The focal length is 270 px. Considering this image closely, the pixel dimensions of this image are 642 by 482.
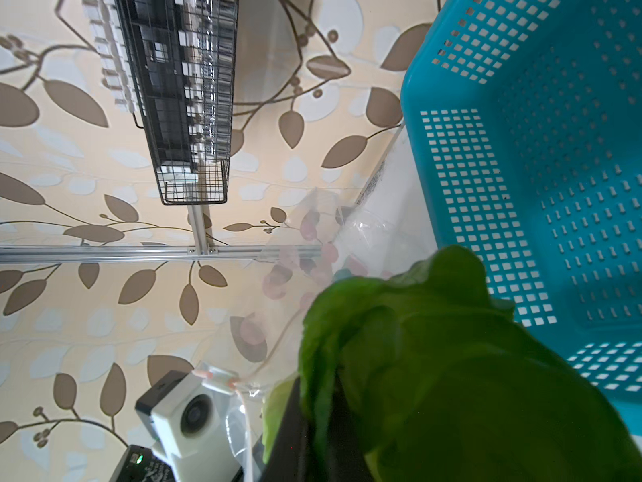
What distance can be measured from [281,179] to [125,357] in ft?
2.01

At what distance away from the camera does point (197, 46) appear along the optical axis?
239 millimetres

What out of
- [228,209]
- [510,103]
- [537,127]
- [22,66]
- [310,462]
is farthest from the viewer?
[228,209]

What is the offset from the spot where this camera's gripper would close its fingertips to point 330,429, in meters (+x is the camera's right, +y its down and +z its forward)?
(0.005, -0.005, -0.028)

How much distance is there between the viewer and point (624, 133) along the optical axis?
23.3 cm

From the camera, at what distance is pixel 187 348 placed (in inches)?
29.97

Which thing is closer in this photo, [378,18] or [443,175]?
[443,175]

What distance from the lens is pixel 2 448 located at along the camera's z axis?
0.58 meters

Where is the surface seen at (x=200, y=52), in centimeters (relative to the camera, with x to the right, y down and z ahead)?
(-11.2, -16.3, 24.3)

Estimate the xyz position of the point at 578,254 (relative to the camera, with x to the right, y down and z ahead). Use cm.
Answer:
(24.6, 1.2, 26.6)

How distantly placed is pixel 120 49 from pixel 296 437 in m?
0.31

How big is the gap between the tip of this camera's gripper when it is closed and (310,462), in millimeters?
35

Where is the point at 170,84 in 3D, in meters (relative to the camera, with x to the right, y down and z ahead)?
(-0.152, -0.146, 0.262)

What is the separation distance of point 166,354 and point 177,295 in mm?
157

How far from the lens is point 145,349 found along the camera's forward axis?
2.403 ft

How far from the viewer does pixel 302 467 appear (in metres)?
0.06

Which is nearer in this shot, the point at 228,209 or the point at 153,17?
the point at 153,17

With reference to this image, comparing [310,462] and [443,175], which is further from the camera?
[443,175]

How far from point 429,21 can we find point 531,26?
0.18 metres

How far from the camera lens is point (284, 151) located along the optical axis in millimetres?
580

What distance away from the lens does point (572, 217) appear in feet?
0.89

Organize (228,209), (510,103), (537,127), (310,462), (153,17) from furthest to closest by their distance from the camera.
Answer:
(228,209) > (510,103) > (537,127) > (153,17) > (310,462)

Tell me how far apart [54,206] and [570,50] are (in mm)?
947

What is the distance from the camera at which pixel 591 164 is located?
10.02 inches

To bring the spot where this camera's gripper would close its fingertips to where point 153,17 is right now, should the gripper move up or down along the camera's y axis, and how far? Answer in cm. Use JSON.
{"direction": "up", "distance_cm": 22.3}

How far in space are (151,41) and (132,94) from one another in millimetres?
60

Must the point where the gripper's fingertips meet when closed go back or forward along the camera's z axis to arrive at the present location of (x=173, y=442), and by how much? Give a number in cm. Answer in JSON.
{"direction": "forward", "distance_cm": 6.0}
